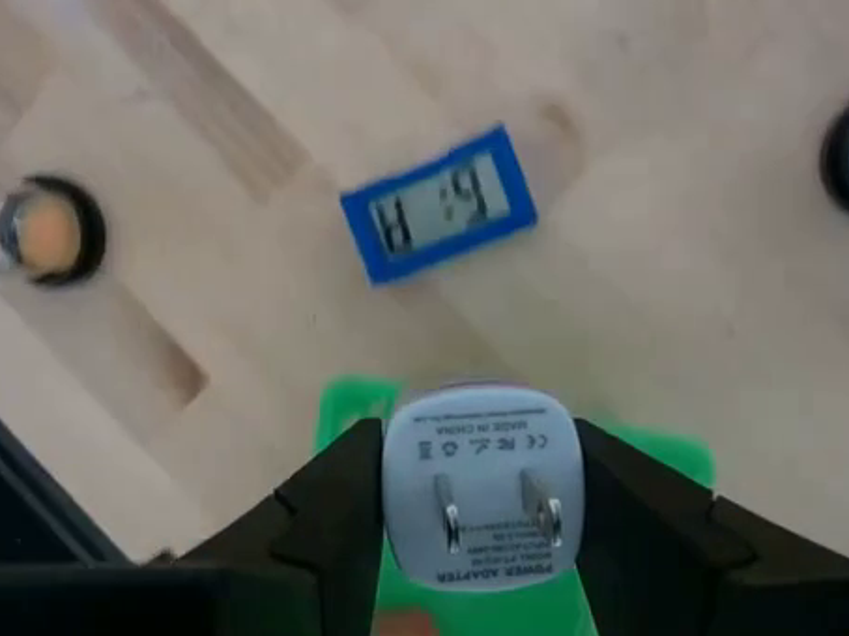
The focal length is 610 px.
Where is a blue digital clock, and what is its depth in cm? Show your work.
Pixel: (438, 206)
Opposite edges: (355, 240), (523, 172)
Size in the image = sqrt((523 - 355)**2 + (240 - 172)**2) = 181 px
Actual size ~ 6.3 cm
Distance from the camera = focal length * actual size / size in the image = 610 * 6.3 / 181 = 21.2 cm
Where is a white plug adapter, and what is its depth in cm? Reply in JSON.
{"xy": [481, 483], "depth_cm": 9.1}
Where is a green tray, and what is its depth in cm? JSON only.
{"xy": [354, 404], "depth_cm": 20.2}
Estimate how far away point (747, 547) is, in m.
0.062
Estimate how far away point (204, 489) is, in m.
0.267
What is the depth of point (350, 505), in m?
0.073
